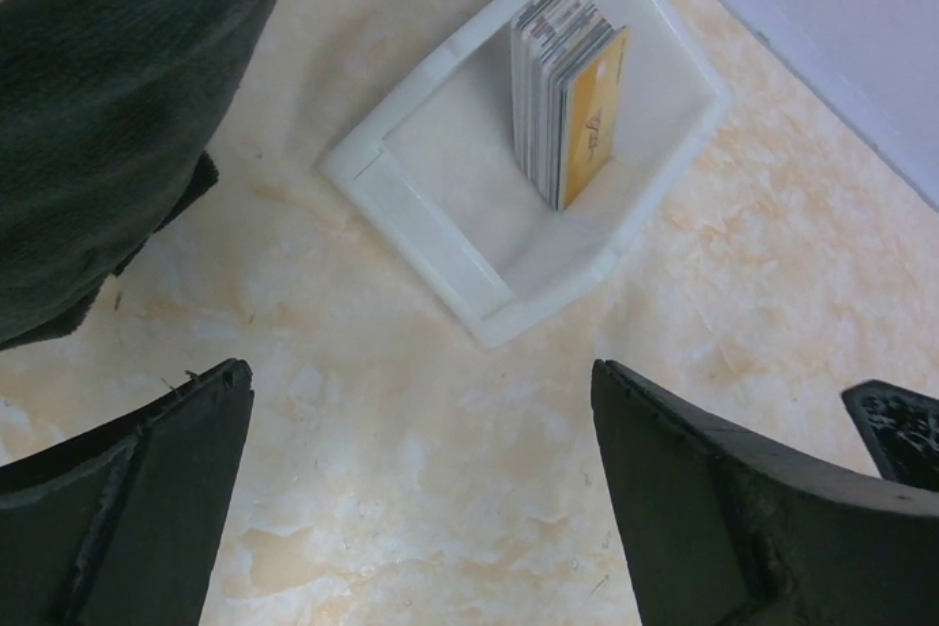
Operator: how far do I still have to push forward to be even with the white plastic tray at (512, 257)
1: 0.086 metres 2: 0.151 metres 3: 0.264 metres
Robot: 2: 0.151 metres
Operator: How far does the white plastic tray at (512, 257) sit to either side of the jaws?
1: 0.052 metres to the right 2: 0.052 metres to the left
Robot: 1: 0.052 metres to the right
